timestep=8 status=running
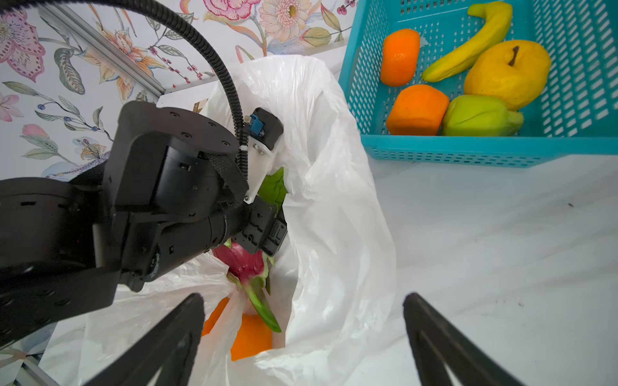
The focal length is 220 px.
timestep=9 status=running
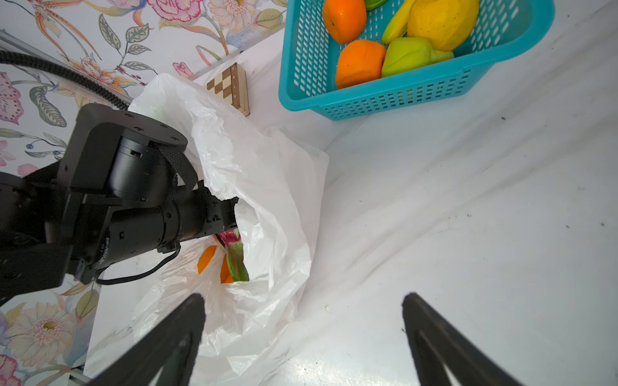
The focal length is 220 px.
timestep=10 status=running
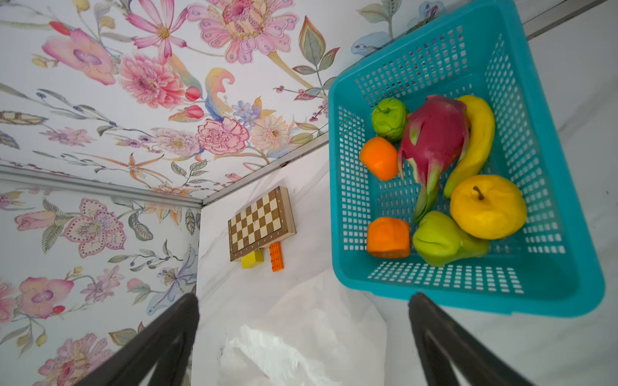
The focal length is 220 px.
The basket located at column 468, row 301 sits 23.6 cm from the gripper's fingertips.
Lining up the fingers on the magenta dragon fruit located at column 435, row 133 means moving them 19.4 cm to the right and 0.8 cm up.
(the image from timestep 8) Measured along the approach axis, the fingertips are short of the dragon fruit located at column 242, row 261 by 15.9 cm.
